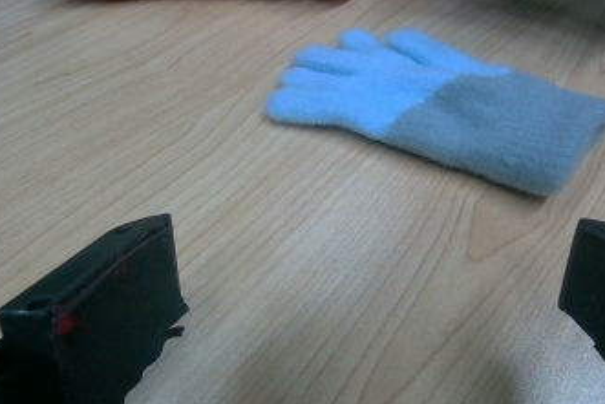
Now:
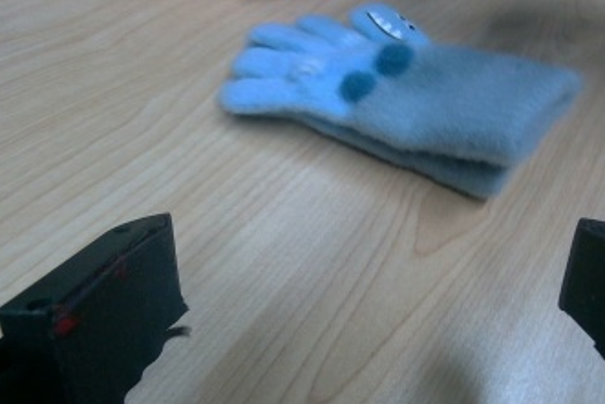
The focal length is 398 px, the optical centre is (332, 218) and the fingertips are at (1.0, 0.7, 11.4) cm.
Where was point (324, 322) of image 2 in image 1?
[373, 330]
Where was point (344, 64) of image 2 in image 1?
[386, 83]
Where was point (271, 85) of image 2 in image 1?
[315, 100]
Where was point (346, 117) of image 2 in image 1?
[389, 131]
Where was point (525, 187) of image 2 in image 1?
[590, 186]
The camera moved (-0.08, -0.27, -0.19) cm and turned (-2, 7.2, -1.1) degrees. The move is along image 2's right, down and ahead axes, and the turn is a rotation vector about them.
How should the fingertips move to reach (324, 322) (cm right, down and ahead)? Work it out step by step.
In image 1: (373, 330)
Lens distortion: small
With the camera's turn undone = (373, 330) rotated by (2, -7.2, 1.1) degrees = (321, 315)
Parallax in y = 315 - 322 = -7 px, too small to triangulate
Depth ≈ 11.9 cm
Right of the camera = (x - centre x) × depth / focal length = (324 - 332) × 11.9 / 398 = -0.2 cm
Down from the camera = (y - centre y) × depth / focal length = (322 - 218) × 11.9 / 398 = 3.1 cm
Offset = (right, down, depth) - fingertips = (-0.2, 3.1, 11.9) - (1.0, 0.7, 11.4) = (-1.2, 2.4, 0.5) cm
Is that point where the fingertips would close? no
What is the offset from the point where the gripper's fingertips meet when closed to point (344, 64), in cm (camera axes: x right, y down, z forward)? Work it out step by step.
In image 1: (386, 83)
Lens distortion: small
With the camera's turn undone = (386, 83) rotated by (2, -7.2, 1.1) degrees = (339, 69)
Parallax in x = 339 - 344 = -5 px, too small to triangulate
Depth ≈ 16.2 cm
Right of the camera = (x - centre x) × depth / focal length = (344 - 332) × 16.2 / 398 = 0.5 cm
Down from the camera = (y - centre y) × depth / focal length = (64 - 218) × 16.2 / 398 = -6.3 cm
Offset = (right, down, depth) - fingertips = (0.5, -6.3, 16.2) - (1.0, 0.7, 11.4) = (-0.5, -7.0, 4.8) cm
Is that point where the fingertips would close? no
